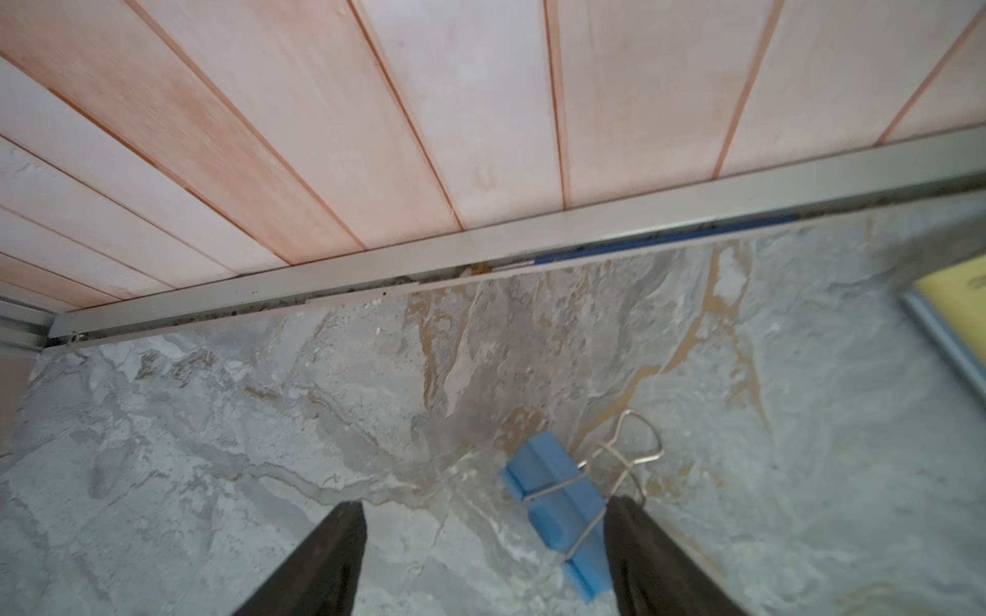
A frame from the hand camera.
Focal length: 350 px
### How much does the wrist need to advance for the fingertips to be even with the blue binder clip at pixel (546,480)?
2.6 cm

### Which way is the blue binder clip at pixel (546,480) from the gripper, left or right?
Right

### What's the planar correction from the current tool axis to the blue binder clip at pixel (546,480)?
Right: 2.3 cm and down: 2.1 cm

